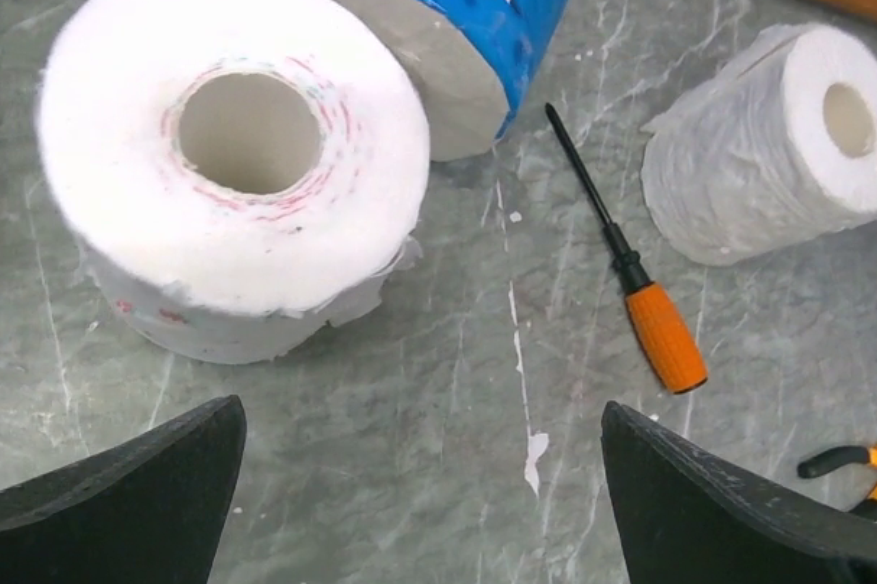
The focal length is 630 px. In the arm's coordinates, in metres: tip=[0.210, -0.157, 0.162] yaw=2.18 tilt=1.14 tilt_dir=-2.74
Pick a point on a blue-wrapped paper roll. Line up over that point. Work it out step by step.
Blue-wrapped paper roll: at (467, 36)
Where the gripper would land: (294, 440)
Gap right in the image ≈ 0.034 m
Gap up in the image ≈ 0.146 m
Image right, in the arm's axes = (cos(yaw), sin(yaw)) = (cos(2.18), sin(2.18)) = (-0.572, 0.820)
Image up, in the arm's axes = (-sin(yaw), cos(yaw)) = (-0.820, -0.572)
Move = gap right × image right + gap up × image up = 0.034 × (-0.572, 0.820) + 0.146 × (-0.820, -0.572) = (-0.139, -0.056) m
New position = tip + move = (0.210, -0.157) + (-0.139, -0.056) = (0.071, -0.213) m
Length of the move = √((-0.139)² + (-0.056)²) = 0.150 m
Lined up before the move (within 0.02 m)? 0.150 ≥ 0.02, so no
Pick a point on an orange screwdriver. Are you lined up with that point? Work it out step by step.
Orange screwdriver: at (671, 350)
Where the gripper would land: (294, 440)
Gap right in the image ≈ 0.202 m
Gap up in the image ≈ 0.055 m
Image right, in the arm's axes = (cos(yaw), sin(yaw)) = (cos(2.18), sin(2.18)) = (-0.572, 0.820)
Image up, in the arm's axes = (-sin(yaw), cos(yaw)) = (-0.820, -0.572)
Move = gap right × image right + gap up × image up = 0.202 × (-0.572, 0.820) + 0.055 × (-0.820, -0.572) = (-0.161, 0.134) m
New position = tip + move = (0.210, -0.157) + (-0.161, 0.134) = (0.049, -0.023) m
Length of the move = √((-0.161)² + 0.134²) = 0.209 m
Lined up (within 0.02 m)? 0.209 ≥ 0.02, so no
